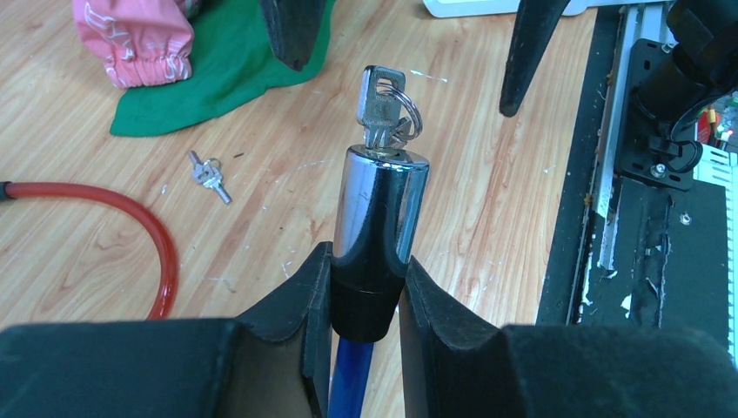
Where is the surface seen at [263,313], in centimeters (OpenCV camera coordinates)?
(-2.6, 2.3, 8.5)

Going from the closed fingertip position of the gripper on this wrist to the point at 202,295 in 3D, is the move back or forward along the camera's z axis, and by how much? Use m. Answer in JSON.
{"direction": "forward", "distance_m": 0.160}

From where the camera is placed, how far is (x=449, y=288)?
1.044 ft

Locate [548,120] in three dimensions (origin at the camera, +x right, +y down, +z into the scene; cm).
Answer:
(18.4, -9.8, 39.7)

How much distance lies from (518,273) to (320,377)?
26.8 cm

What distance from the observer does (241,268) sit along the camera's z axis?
0.320m

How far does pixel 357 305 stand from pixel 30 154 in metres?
0.423

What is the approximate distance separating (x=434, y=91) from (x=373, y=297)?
0.343 meters

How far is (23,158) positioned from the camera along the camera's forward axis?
360mm

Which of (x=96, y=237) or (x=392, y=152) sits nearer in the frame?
(x=392, y=152)

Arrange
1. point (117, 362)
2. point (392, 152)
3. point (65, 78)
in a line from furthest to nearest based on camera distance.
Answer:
point (65, 78), point (392, 152), point (117, 362)

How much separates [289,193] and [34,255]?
0.730 ft

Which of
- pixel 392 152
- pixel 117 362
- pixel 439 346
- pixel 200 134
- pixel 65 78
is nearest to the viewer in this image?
pixel 117 362

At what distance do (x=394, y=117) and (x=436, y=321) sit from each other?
5.8 centimetres

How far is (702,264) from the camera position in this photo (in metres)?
0.329

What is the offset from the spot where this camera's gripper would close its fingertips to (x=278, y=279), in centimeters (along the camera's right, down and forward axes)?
(-8.1, 3.7, 16.8)

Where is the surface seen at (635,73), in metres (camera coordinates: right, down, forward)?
(0.291, -0.156, 0.416)

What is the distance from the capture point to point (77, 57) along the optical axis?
1.364 feet

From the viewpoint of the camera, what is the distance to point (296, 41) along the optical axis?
103 millimetres

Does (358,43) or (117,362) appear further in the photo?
(358,43)

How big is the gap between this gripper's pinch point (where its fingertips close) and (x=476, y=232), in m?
0.212

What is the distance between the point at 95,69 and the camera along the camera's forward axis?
0.410m

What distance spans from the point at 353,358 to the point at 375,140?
2.71 inches

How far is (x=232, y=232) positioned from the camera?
1.095 ft

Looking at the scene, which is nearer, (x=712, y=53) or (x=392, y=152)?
(x=392, y=152)

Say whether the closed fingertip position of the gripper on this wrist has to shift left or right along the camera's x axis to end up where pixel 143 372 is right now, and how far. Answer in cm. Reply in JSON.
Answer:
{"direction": "left", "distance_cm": 1.9}

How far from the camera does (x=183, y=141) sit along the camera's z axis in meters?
0.373
